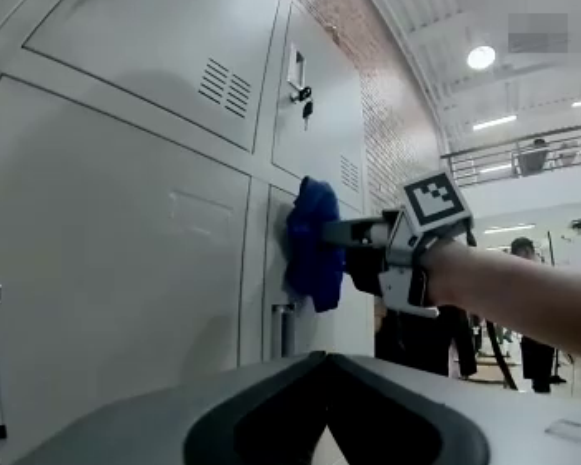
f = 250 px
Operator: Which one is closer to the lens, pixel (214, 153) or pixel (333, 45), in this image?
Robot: pixel (214, 153)
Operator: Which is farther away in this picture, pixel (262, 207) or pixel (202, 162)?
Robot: pixel (262, 207)
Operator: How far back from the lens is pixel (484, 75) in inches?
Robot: 134.9 in
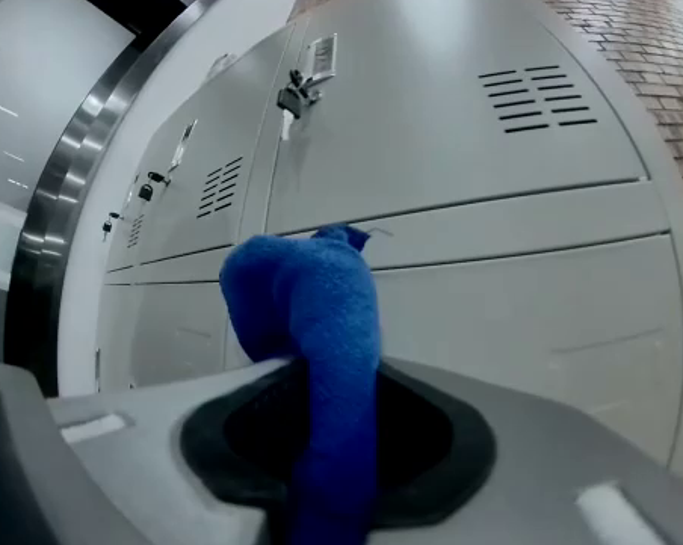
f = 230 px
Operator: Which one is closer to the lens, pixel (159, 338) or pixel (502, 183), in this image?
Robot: pixel (502, 183)
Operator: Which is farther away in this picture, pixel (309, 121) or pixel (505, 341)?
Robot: pixel (309, 121)
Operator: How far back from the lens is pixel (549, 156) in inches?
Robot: 3.6 in
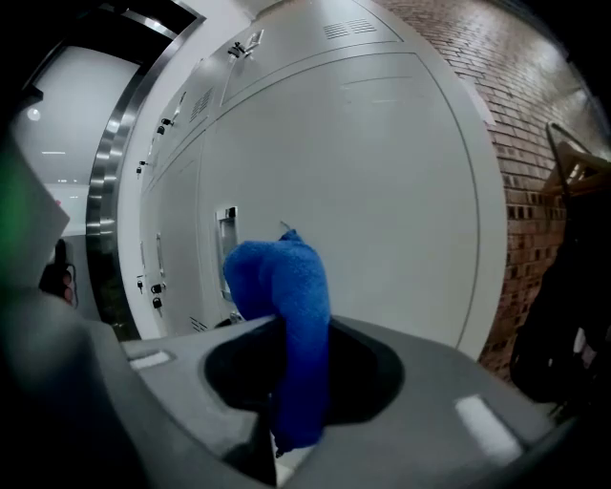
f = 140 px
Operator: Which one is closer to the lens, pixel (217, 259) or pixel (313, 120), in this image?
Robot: pixel (313, 120)
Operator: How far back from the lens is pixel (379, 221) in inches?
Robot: 3.8 in
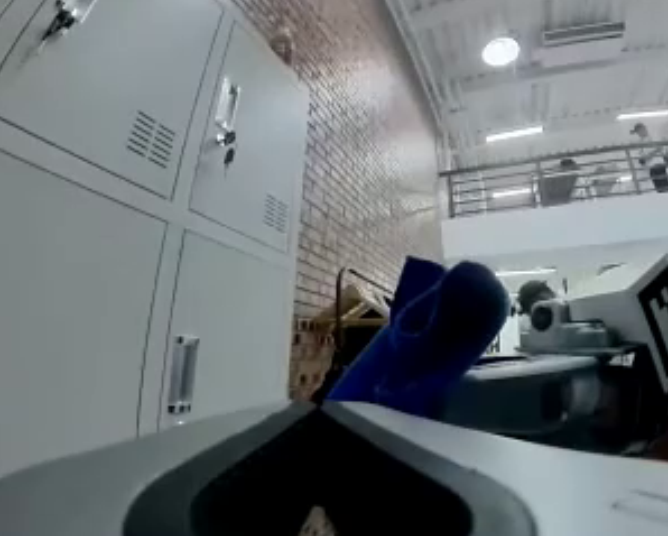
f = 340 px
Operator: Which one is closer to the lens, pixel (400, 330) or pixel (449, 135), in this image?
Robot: pixel (400, 330)
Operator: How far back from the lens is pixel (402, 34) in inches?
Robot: 152.4 in
